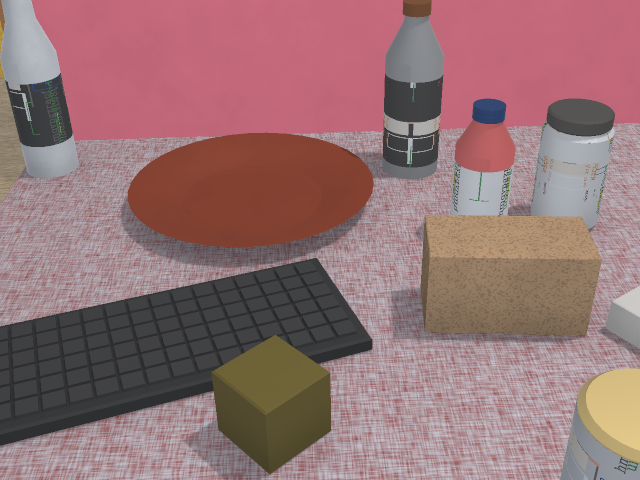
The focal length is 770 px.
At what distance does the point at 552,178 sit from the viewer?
75.2cm

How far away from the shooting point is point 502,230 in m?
0.638

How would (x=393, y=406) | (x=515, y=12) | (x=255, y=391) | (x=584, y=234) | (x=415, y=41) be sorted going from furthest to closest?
(x=515, y=12)
(x=415, y=41)
(x=584, y=234)
(x=393, y=406)
(x=255, y=391)

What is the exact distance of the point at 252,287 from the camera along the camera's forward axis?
0.680 meters

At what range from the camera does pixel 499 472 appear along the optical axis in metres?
0.520

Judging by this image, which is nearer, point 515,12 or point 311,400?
point 311,400

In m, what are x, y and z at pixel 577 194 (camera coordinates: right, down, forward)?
(0.249, -0.044, 0.749)

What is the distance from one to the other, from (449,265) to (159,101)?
59.1cm

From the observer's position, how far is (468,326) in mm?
641

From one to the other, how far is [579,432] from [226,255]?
42.0cm

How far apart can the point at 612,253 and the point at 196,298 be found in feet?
1.307

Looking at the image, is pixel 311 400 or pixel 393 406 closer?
pixel 311 400

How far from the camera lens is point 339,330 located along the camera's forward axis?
2.053 ft

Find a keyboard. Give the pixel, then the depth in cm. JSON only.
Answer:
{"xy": [163, 345], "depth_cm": 61.9}

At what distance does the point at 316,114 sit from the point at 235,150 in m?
0.188

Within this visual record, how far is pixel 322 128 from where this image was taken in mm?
1089

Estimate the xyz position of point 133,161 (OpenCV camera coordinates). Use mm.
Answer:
(-227, -95, 940)

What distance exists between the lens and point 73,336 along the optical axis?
626mm
